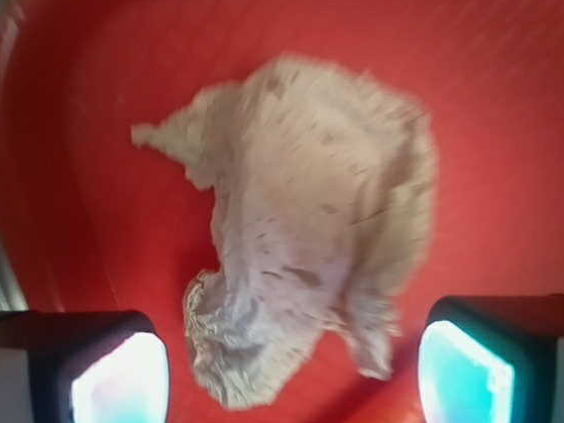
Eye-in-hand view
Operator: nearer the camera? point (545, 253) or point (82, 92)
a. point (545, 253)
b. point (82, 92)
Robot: b
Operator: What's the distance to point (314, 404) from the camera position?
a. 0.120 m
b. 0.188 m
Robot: a
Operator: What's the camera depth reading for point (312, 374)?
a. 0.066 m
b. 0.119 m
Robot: b
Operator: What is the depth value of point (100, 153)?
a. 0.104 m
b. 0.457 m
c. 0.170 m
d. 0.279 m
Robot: a
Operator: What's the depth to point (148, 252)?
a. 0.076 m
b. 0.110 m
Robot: b
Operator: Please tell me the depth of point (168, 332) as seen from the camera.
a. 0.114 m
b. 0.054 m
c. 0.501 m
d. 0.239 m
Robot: a
